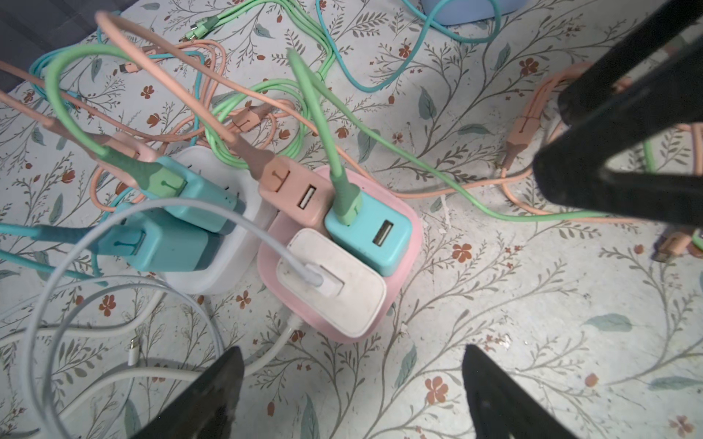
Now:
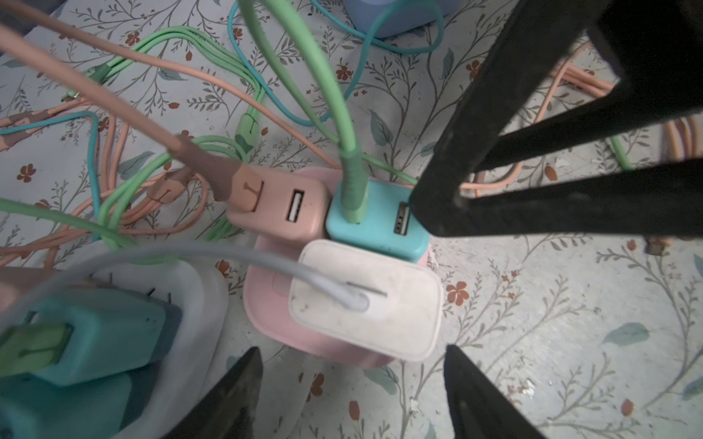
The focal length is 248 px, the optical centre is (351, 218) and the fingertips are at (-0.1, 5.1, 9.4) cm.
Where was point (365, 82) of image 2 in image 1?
[423, 62]
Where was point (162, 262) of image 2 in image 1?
[238, 168]
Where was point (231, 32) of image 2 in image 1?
[317, 3]
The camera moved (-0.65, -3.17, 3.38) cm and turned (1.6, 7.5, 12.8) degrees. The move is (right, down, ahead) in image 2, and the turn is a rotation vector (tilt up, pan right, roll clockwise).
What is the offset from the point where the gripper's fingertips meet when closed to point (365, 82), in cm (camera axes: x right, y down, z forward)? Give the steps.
Same point in image 1: (423, 62)
Lens distortion: small, but non-square pixels can throw off triangulation
Depth by eye ≈ 20.4 cm
Right of the camera ≈ 1.2 cm
Down from the camera ≈ -10.5 cm
Offset = (right, down, depth) - fingertips = (1.2, -10.5, 20.4) - (-0.1, 5.1, 9.4) = (1.3, -15.6, 11.0) cm
Is that point where the fingertips would close? no
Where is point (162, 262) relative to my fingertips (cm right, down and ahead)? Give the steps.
Same point in image 1: (238, 168)
Lens distortion: small, but non-square pixels can throw off triangulation
Depth by eye ≈ 14.4 cm
Right of the camera ≈ -11.0 cm
Down from the camera ≈ 2.4 cm
Offset = (right, down, depth) - fingertips = (-11.0, 2.4, 14.4) - (-0.1, 5.1, 9.4) = (-10.9, -2.7, 5.0) cm
Is that point where the fingertips would close? no
